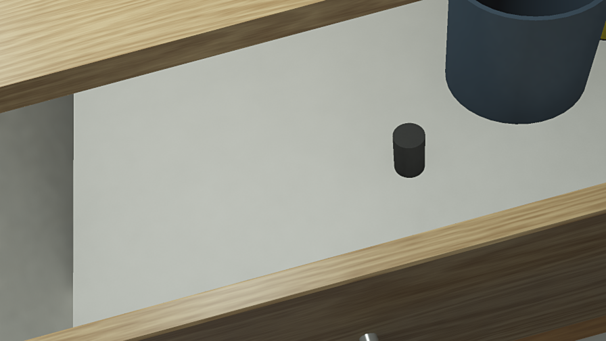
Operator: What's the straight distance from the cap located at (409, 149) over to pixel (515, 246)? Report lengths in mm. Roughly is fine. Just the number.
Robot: 133
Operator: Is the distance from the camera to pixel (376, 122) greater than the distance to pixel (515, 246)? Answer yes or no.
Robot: yes
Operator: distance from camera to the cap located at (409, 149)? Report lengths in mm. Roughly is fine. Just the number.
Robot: 358
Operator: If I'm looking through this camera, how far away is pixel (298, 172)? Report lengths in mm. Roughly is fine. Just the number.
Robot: 395
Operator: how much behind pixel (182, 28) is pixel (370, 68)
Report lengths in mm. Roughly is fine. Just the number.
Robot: 144
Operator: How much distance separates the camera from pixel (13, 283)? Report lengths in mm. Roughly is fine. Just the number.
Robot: 301
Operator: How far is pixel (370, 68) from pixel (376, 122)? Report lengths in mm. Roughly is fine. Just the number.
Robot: 49
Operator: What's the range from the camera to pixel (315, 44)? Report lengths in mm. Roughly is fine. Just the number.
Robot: 461
